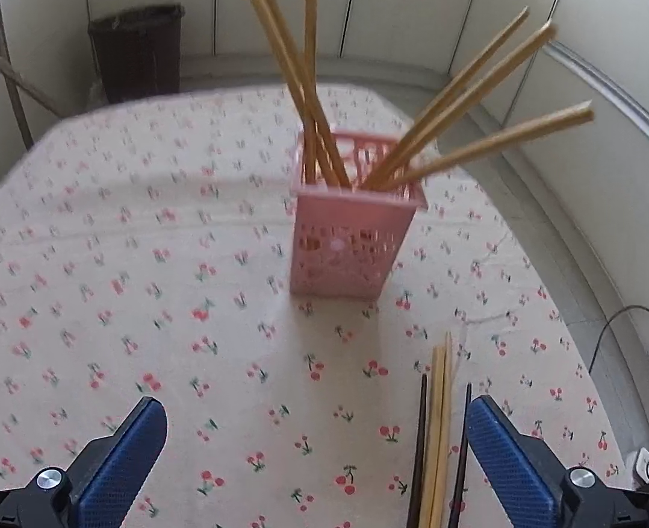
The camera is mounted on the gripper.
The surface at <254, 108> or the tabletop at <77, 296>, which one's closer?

The tabletop at <77, 296>.

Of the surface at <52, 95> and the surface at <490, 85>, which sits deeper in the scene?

The surface at <52, 95>.

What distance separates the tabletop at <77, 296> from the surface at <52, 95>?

Roughly 76.4 centimeters.

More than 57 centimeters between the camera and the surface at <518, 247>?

No.

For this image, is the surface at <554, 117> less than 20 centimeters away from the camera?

Yes.

